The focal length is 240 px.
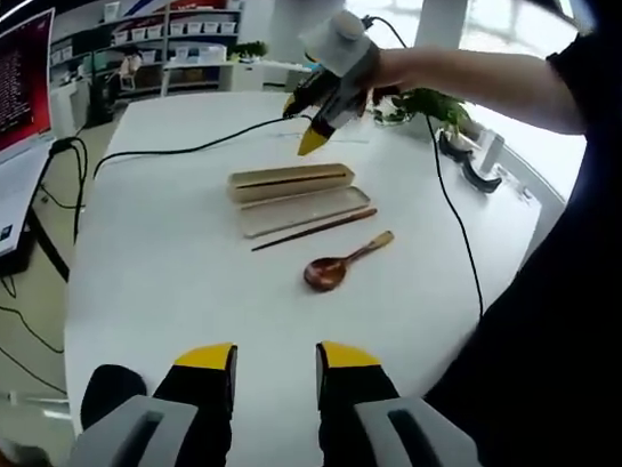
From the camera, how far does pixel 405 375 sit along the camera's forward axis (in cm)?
21.5

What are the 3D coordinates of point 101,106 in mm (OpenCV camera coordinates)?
(-3140, -1988, 2231)

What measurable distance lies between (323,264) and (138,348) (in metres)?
0.23

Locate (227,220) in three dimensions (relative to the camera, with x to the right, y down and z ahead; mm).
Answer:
(-116, -18, 322)

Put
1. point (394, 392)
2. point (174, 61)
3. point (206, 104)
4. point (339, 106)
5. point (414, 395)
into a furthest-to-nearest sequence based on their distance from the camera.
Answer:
point (174, 61)
point (206, 104)
point (339, 106)
point (414, 395)
point (394, 392)

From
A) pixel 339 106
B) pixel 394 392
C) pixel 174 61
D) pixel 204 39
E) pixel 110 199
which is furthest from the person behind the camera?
pixel 204 39

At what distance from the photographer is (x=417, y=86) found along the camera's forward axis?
24.5 cm

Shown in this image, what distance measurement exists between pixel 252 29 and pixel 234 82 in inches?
104.37

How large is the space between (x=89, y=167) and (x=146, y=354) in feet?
8.31

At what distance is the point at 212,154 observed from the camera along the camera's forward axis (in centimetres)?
45.0

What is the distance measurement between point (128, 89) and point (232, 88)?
2423 millimetres

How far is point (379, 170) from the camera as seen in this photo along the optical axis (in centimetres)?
56.0

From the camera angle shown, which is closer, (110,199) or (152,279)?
(152,279)

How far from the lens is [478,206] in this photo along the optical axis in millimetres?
601

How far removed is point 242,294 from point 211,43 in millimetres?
5488

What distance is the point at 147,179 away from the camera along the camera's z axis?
0.35m

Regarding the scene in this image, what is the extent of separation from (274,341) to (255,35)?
550.5 cm

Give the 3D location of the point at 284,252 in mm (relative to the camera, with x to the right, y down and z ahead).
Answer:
(-33, 25, 304)

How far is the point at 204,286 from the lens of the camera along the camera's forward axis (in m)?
0.24

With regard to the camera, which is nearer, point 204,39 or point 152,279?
point 152,279

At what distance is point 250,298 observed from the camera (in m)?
0.25

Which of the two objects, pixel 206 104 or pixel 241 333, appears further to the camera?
pixel 206 104

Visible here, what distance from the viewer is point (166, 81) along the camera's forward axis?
2.32m
